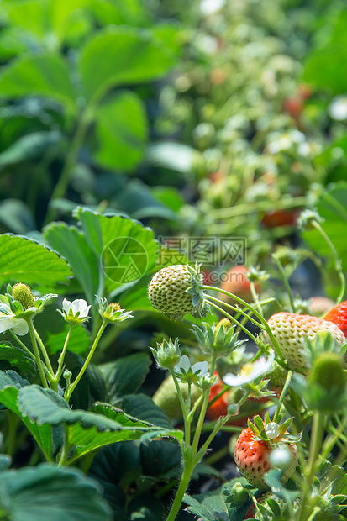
Q: Of the two, the green leaf seen at (84, 422) and the plant stem seen at (70, 159), which is closest to the camera?
A: The green leaf.
Q: Give an estimate of the overall length of the green leaf seen at (84, 422). No need to be exact.
A: 8 cm.
Q: Can you measure the green leaf seen at (84, 422) to the plant stem seen at (70, 159)? No need to be exact.
A: 38 cm.
